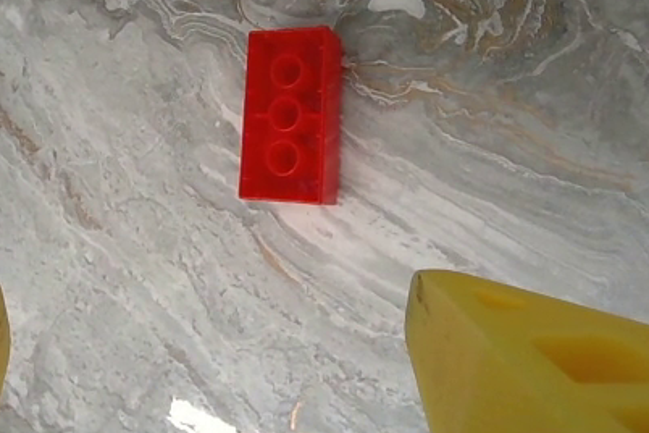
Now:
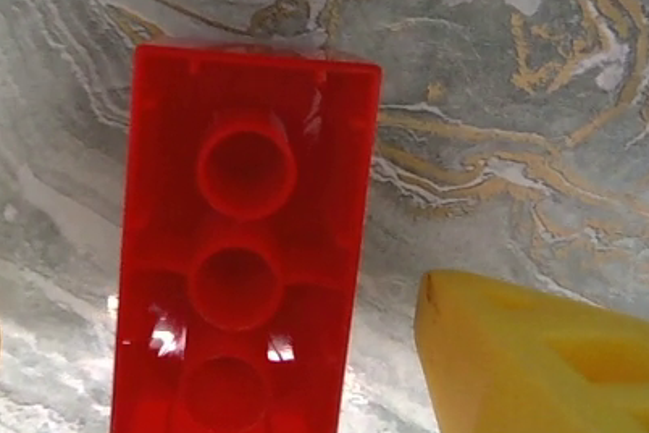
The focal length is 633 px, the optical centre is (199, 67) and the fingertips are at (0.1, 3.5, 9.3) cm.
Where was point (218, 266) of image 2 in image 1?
[279, 108]
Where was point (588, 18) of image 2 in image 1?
[446, 15]
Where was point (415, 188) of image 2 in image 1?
[380, 97]
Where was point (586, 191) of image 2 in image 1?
[459, 91]
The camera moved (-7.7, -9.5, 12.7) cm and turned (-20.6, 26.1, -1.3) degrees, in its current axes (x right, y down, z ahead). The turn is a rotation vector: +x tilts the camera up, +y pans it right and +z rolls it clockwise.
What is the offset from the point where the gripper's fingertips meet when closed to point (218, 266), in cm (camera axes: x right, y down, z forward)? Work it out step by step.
Same point in image 1: (279, 108)
Lens distortion: small
Corrected for the turn = (279, 108) rotated by (20.6, -26.1, 1.3) degrees = (-22, -135)
Shift in y = -135 - 266 = -401 px
Pixels from centre = -135 - 67 = -202 px
Depth = (focal length * move down - pixels from centre * move ahead) / shift = (633 * (-9.5) - (-202) * 12.7) / (-401) = (-6013.5 - (-2565.4)) / (-401) = -3448.1 / (-401) = 8.6 cm
Right of the camera = (x - centre x) * depth / focal length = (218 - 199) * 8.6 / 633 = 0.3 cm
Down from the camera = (y - centre y) * depth / focal length = (266 - 67) * 8.6 / 633 = 2.7 cm
From the fingertips = (right, down, depth) - fingertips = (0.3, 2.7, 8.6) - (0.1, 3.5, 9.3) = (0.2, -0.8, -0.7) cm
Between the fingers? maybe
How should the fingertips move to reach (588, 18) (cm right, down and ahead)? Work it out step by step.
Same point in image 1: (446, 15)
Lens distortion: small
Corrected for the turn = (446, 15) rotated by (20.6, -26.1, 1.3) degrees = (155, -221)
Shift in x = 155 - 588 = -433 px
Pixels from centre = 155 - 199 = -44 px
Depth = (focal length * move right - pixels from centre * move ahead) / shift = (633 * (-7.7) - (-44) * 12.7) / (-433) = (-4874.1 - (-558.8)) / (-433) = -4315.3 / (-433) = 10.0 cm
Right of the camera = (x - centre x) * depth / focal length = (588 - 199) * 10.0 / 633 = 6.1 cm
Down from the camera = (y - centre y) * depth / focal length = (18 - 67) * 10.0 / 633 = -0.8 cm
From the fingertips = (right, down, depth) - fingertips = (6.1, -0.8, 10.0) - (0.1, 3.5, 9.3) = (6.0, -4.3, 0.7) cm
Between the fingers? no
